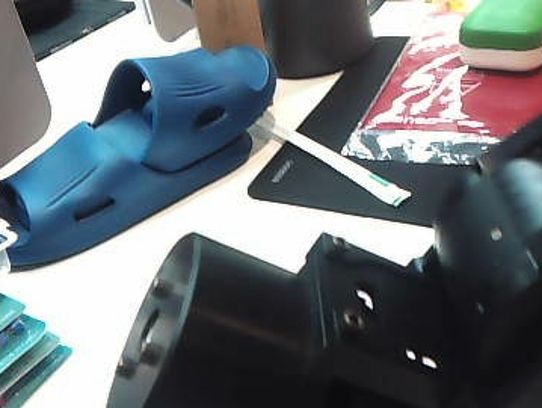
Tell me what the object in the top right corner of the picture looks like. A green and white box
Quick one: depth of the dark blue slipper at (x=142, y=145)? In cm, please. Roughly is fine. Format: JSON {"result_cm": 61}
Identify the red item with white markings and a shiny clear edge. A red plastic-wrapped package
Which is closest to the camera between the spot at pixel (x=159, y=147) and the spot at pixel (x=103, y=12)? Format: JSON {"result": "spot at pixel (x=159, y=147)"}
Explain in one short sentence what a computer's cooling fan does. It moves air through the computer to keep its parts from overheating.
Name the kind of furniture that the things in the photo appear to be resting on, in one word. Table
